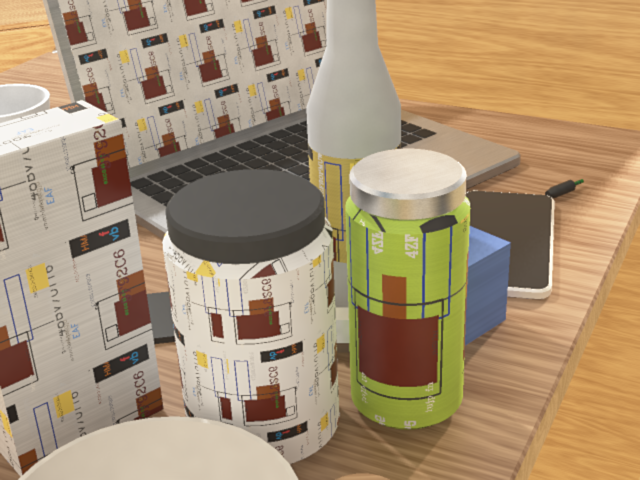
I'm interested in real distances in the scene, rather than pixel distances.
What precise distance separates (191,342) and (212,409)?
4.0 centimetres

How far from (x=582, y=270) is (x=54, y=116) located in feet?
1.280

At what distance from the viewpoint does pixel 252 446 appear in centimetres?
48.1

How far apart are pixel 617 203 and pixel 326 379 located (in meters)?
0.373

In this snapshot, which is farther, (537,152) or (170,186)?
(537,152)

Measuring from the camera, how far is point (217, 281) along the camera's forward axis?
1.504ft

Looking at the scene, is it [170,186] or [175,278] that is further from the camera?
[170,186]

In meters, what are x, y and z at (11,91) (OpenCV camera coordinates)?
(-0.256, -0.123, 0.797)

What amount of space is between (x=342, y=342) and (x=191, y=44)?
368 mm

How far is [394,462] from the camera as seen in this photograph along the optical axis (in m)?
0.521

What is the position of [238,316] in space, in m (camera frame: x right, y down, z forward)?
(-0.039, 0.037, 0.466)

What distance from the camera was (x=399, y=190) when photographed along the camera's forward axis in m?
0.476

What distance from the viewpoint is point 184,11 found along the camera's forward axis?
0.843 metres

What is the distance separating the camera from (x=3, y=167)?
1.472 ft

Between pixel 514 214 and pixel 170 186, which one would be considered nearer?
pixel 514 214

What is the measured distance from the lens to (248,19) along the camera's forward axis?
0.885m

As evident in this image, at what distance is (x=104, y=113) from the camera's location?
0.489 meters
